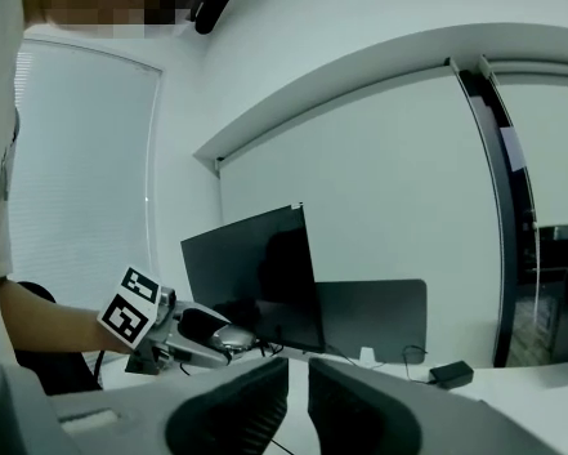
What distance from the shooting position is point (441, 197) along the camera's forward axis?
531mm

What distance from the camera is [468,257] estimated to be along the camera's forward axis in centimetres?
46.3

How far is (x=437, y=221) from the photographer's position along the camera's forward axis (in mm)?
534

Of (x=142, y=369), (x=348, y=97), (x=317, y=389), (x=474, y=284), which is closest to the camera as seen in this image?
(x=317, y=389)

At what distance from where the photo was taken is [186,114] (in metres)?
1.168

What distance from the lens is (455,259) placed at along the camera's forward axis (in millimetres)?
488

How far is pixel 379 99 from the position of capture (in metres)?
0.669

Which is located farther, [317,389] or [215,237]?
[215,237]

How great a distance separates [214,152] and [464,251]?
4.419 feet

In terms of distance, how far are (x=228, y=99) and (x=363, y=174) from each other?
0.838 metres

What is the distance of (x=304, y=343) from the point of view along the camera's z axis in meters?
0.437

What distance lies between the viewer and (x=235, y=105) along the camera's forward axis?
0.946m

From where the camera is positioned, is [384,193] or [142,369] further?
[384,193]

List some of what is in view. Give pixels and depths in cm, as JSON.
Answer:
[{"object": "mouse", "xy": [223, 339], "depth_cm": 25.0}]

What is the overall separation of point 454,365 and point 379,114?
2.754 ft

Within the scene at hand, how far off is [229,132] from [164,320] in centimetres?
102.2

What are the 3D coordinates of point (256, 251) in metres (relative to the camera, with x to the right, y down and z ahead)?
(-0.073, 0.064, 0.513)

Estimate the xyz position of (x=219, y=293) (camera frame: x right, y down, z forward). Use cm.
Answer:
(-23.3, 22.8, 64.8)
